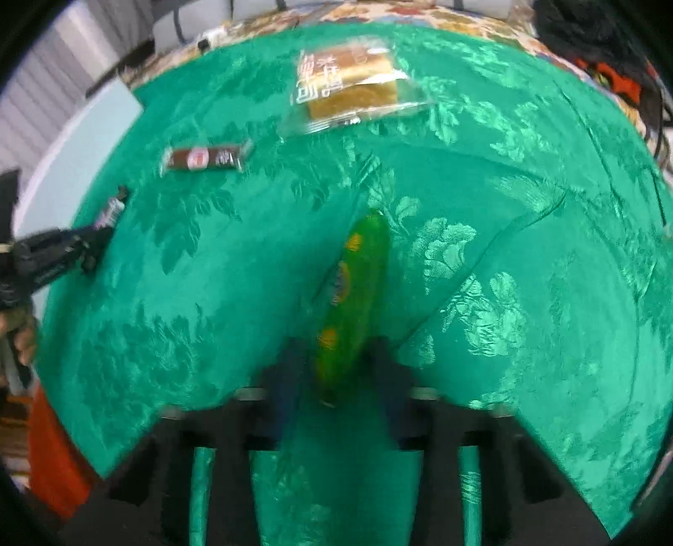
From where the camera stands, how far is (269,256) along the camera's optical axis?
153 millimetres

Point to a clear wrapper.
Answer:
(204, 158)

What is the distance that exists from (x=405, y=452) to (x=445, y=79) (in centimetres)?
31.6

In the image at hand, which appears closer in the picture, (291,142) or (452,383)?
(452,383)

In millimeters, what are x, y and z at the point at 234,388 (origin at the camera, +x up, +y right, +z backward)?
(-62, -56, -131)

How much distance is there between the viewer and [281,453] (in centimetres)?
11.5

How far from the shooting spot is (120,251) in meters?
0.187

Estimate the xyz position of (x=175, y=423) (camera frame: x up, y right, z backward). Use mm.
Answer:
(-46, -49, -61)

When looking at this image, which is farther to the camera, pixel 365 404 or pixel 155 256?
pixel 155 256

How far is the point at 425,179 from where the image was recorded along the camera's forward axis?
0.152 meters

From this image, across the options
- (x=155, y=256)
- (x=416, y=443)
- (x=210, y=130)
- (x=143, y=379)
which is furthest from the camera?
(x=210, y=130)

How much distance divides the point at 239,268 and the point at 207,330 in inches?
1.73

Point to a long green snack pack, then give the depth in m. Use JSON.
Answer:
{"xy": [358, 269], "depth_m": 0.118}

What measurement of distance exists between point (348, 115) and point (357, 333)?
148 mm

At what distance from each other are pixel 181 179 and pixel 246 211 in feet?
0.316

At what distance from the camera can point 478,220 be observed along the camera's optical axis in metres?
0.138

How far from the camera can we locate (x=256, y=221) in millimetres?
163

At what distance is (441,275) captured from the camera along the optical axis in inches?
5.17

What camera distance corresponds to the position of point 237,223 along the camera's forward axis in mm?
166
